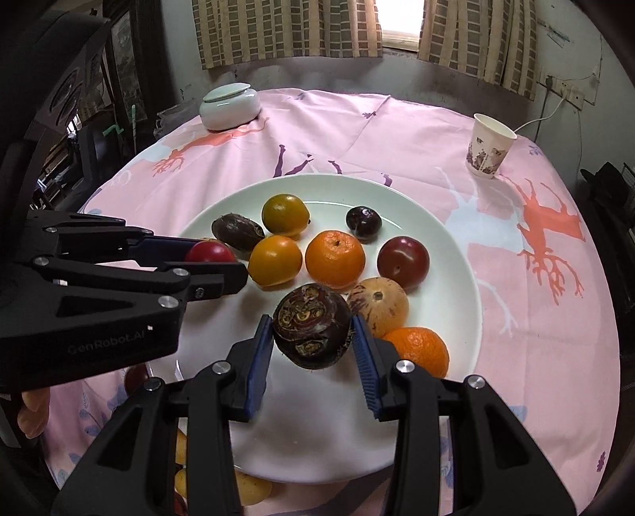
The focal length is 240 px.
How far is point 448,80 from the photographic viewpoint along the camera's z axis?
26.40 inches

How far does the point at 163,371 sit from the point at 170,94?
5.820 ft

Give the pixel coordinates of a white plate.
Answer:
(457,301)

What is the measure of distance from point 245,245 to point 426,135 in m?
0.371

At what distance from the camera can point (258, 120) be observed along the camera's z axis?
45.3cm

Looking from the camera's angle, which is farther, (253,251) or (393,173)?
(393,173)

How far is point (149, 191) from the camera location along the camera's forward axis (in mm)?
321

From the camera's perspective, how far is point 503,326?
154 mm

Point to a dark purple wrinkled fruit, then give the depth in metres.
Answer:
(312,324), 0.108 metres

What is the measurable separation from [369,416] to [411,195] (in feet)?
0.768

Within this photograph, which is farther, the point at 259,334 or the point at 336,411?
the point at 336,411

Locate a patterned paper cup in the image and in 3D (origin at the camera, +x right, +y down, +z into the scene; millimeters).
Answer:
(489, 145), at (241, -157, 245)

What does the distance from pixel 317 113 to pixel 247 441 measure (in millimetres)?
522

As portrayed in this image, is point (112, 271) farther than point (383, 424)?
No

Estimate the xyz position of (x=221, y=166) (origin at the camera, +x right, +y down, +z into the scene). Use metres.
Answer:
(-0.138, -0.138, 0.327)

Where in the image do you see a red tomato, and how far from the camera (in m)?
(210,252), 0.128 m

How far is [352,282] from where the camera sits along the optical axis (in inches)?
7.03

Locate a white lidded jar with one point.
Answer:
(228, 103)

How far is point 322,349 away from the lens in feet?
0.342

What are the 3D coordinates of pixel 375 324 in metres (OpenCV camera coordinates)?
(0.036, 0.039, 0.140)

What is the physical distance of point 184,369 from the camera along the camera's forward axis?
5.87 inches

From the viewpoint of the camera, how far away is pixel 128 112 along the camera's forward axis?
3.631 ft
